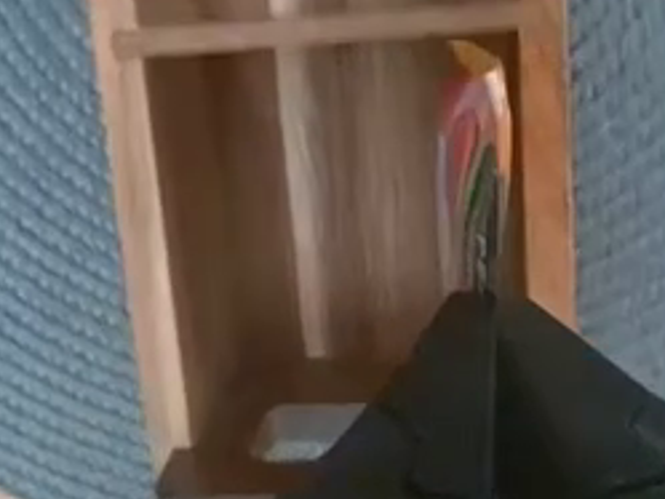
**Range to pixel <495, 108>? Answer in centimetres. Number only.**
12.7

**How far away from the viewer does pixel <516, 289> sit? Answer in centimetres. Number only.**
14.2

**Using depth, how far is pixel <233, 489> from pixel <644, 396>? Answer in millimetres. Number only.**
95

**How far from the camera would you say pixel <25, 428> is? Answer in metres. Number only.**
0.226

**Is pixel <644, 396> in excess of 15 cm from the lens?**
No

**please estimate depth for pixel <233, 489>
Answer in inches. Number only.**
6.1

